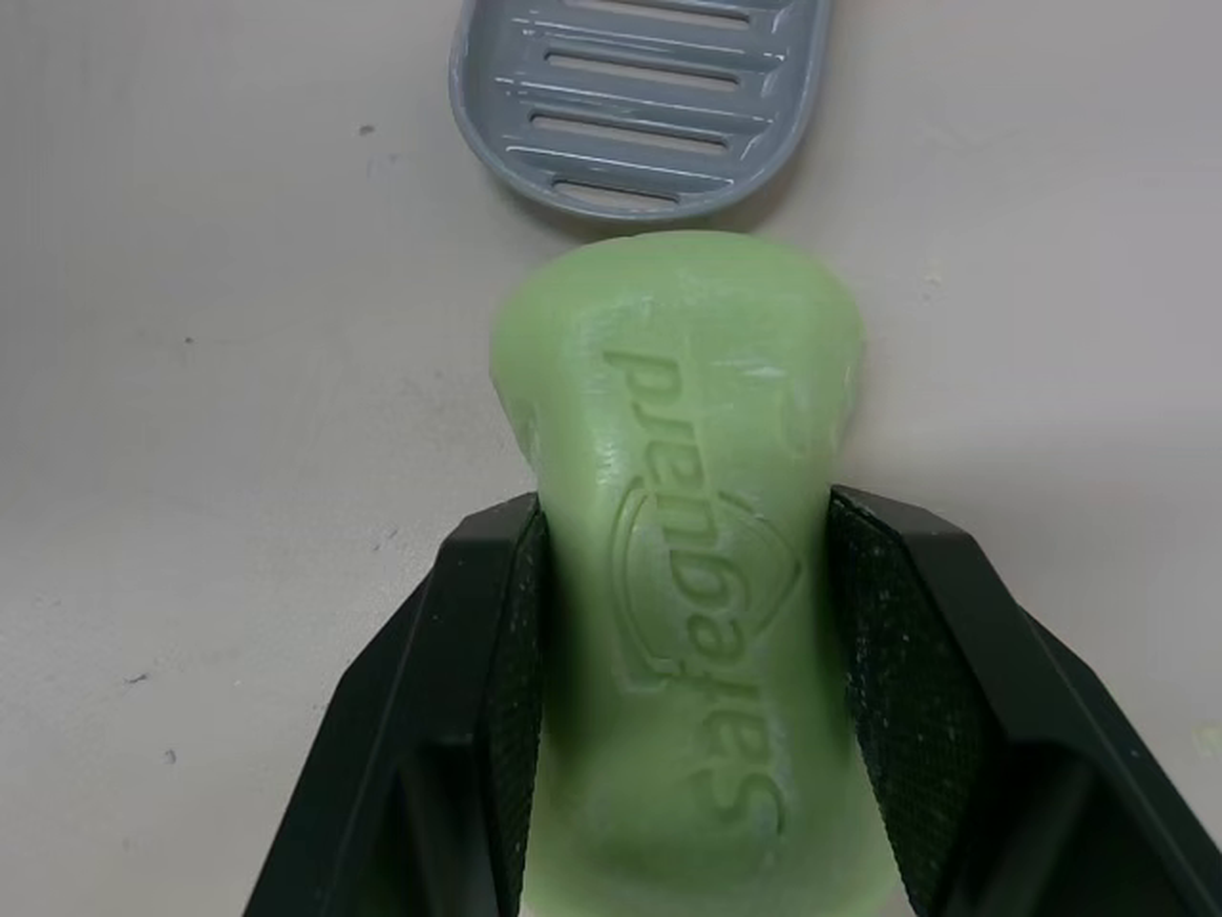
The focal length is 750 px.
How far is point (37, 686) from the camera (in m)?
0.109
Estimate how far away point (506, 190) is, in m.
0.120
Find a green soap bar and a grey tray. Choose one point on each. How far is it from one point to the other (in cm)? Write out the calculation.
Green soap bar: pixel (673, 367), depth ≈ 8.7 cm
Grey tray: pixel (617, 109), depth ≈ 11.7 cm
Difference across the image ≈ 4.5 cm
Depth difference = 11.7 − 8.7 = 3.0 cm
Distance = √(difference across the image² + depth difference²) = √(4.5² + 3.0²) = 5.4 cm
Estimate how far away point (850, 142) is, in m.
0.118
